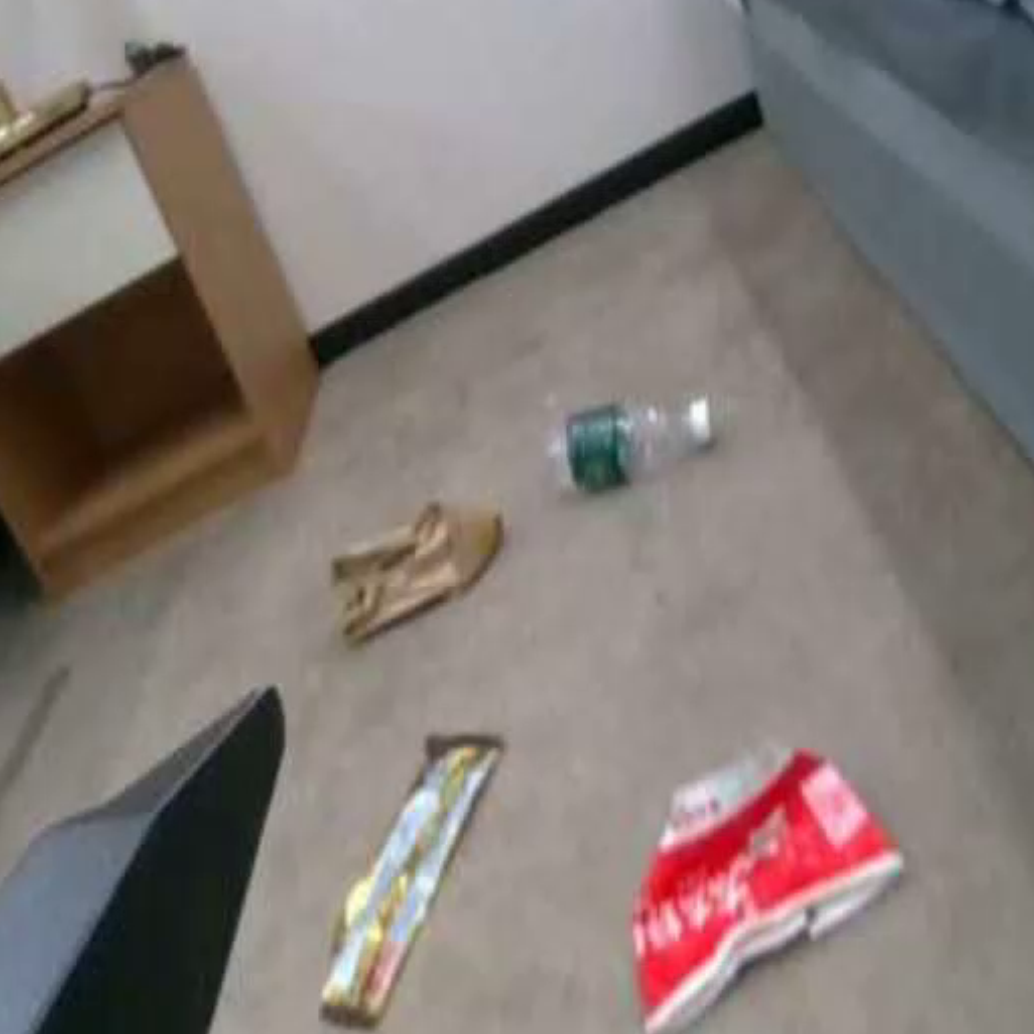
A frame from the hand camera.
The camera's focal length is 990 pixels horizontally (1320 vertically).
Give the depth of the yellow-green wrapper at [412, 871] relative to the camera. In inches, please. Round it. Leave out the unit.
29
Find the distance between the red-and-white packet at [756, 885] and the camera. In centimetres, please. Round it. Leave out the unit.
58
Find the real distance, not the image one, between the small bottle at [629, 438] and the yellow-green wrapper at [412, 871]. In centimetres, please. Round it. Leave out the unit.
40
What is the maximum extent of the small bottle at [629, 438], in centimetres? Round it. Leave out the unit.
17
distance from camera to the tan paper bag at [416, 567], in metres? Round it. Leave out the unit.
0.99
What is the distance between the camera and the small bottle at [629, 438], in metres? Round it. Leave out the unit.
0.99
